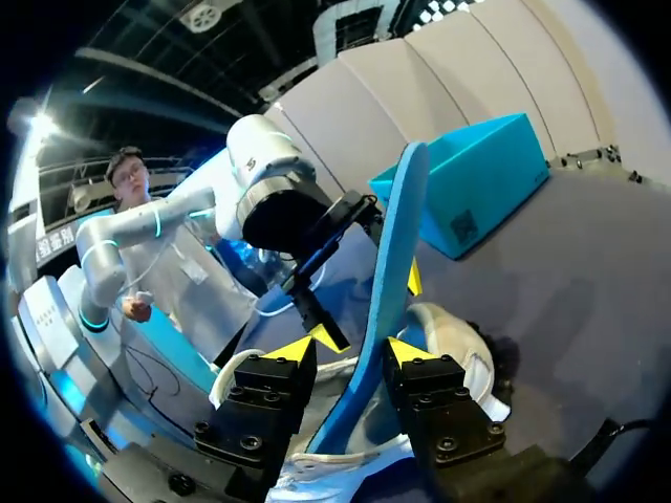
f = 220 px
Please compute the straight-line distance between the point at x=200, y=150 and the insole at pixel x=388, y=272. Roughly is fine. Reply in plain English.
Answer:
Estimated: 672 centimetres.
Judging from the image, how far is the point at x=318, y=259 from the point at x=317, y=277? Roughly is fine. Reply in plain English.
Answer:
Roughly 48 centimetres in a straight line.
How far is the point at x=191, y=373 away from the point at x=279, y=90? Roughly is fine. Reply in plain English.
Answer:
They're about 616 centimetres apart.
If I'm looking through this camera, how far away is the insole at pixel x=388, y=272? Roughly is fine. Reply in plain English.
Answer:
It's 11 centimetres away.
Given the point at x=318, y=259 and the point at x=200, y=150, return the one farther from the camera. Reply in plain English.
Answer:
the point at x=200, y=150
